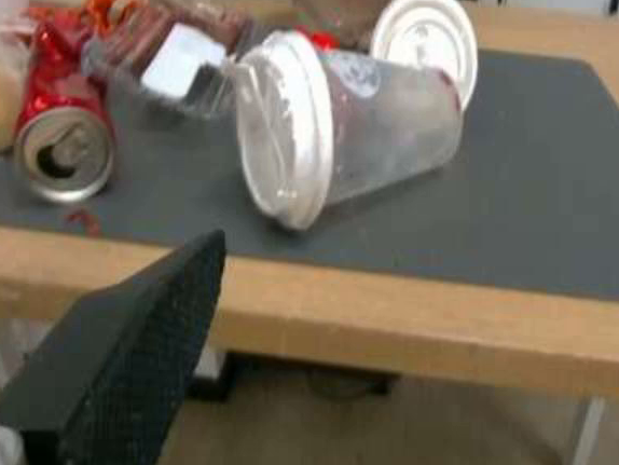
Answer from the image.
Which one is farther, camera-wise: the point at [223, 130] or the point at [39, 312]?
The point at [223, 130]
Identify whichever of the point at [92, 355] and the point at [533, 146] lies farther from the camera.
The point at [533, 146]
Please identify which of the point at [555, 62] and the point at [153, 209] is nearest the camera.
The point at [153, 209]
I want to know how far the point at [438, 120] is from the camera.
33.8 centimeters
Distance of the point at [39, 312] relative to the point at [153, 209]?
7.5 centimeters
